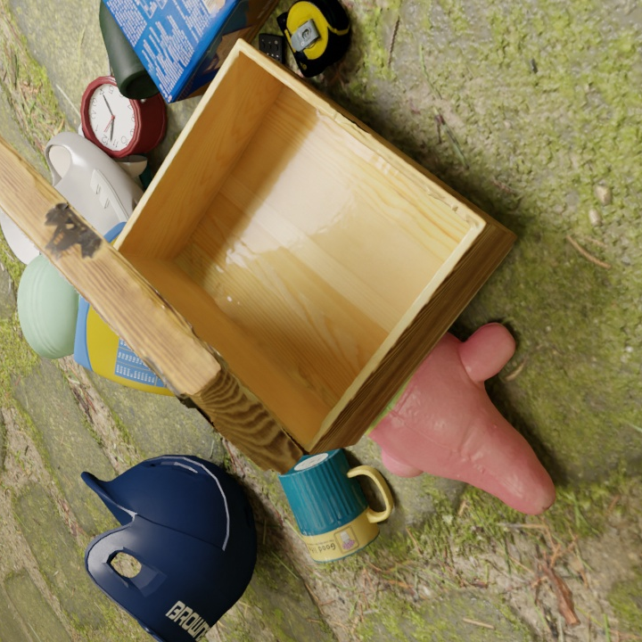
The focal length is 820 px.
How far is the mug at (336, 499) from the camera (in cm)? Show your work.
Endpoints: (321, 453), (359, 551)
Real size ≈ 11.7 cm
Apparent size = sqrt((359 - 321)^2 + (551 - 453)^2) = 105 px
Depth = focal length * real size / apparent size = 820 * 11.7 / 105 = 91.4 cm
